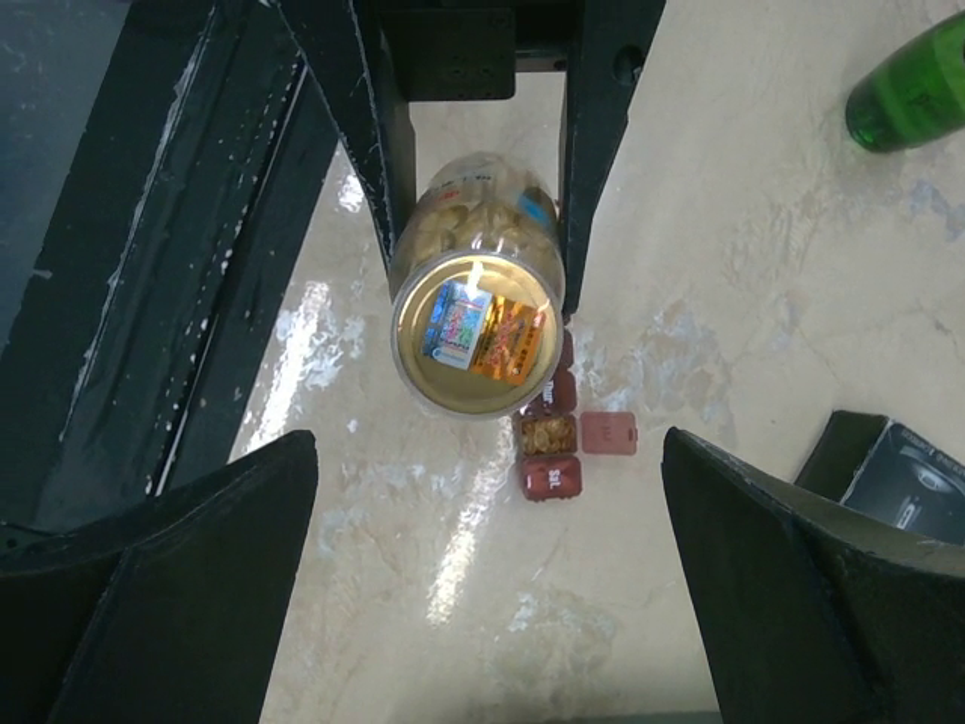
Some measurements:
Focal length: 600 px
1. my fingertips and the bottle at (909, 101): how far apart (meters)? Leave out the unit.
0.411
